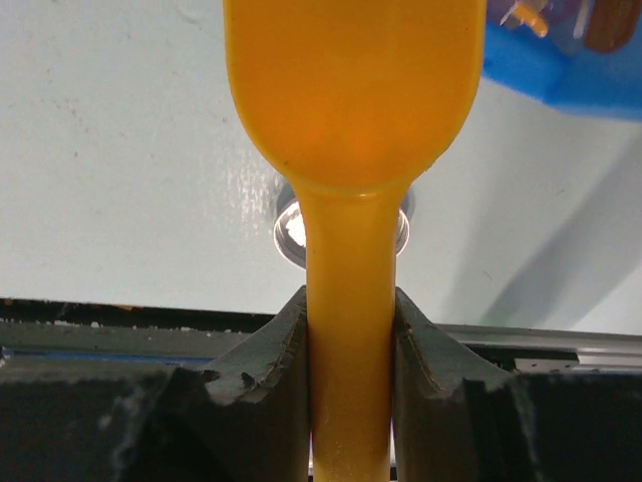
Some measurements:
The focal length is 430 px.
the point at (590, 256) vs the point at (200, 165) nearer: The point at (200, 165).
the point at (312, 187) depth from viewpoint: 10.0 cm.
range to the point at (37, 46): 20.0 cm.
the point at (57, 215) camera depth: 28.3 cm.
the point at (509, 112) distance from lens: 22.1 cm.
true distance the point at (509, 112) to the point at (590, 256): 16.4 cm.
the point at (309, 316) distance from viewpoint: 11.4 cm.
